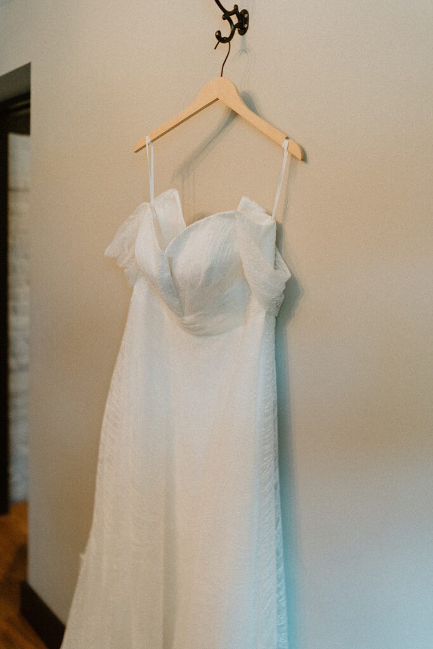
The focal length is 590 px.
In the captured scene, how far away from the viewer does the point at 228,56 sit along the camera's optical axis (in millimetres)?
1274

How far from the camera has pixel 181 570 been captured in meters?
1.33

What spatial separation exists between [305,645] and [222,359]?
0.60m

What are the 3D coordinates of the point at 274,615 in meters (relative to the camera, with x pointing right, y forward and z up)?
(0.11, 1.11, -0.55)

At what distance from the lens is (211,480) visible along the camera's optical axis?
1.17m

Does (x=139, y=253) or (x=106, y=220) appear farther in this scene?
(x=106, y=220)

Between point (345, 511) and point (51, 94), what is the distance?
158 cm

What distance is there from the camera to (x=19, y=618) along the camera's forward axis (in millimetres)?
2203

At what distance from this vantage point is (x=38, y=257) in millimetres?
2064

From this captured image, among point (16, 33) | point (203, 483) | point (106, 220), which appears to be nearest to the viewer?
point (203, 483)

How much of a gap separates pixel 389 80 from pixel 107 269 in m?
0.98

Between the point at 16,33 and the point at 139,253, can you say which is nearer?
the point at 139,253

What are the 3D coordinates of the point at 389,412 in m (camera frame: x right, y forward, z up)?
(0.30, 1.02, -0.15)

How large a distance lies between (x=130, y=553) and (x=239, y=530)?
0.38m

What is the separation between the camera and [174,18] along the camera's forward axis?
1419 mm

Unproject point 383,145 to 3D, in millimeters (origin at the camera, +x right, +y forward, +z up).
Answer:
(285, 1001, 306)

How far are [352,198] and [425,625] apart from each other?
74cm

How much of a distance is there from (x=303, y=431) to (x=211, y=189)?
59 centimetres

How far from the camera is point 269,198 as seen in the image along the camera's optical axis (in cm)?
121

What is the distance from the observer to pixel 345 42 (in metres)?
1.04

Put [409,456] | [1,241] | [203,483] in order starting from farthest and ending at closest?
[1,241] > [203,483] > [409,456]

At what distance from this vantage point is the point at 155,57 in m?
1.48
